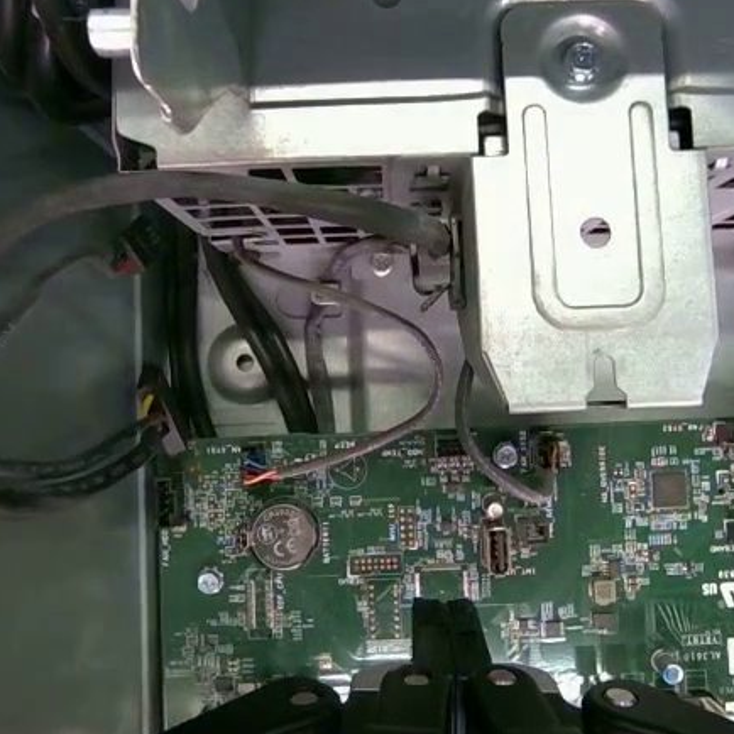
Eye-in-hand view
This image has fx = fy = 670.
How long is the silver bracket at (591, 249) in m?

roughly 0.083 meters

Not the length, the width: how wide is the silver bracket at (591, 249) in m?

roughly 0.048 meters

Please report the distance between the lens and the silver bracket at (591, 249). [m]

roughly 0.134 meters

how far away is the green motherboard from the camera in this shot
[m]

roughly 0.212 meters

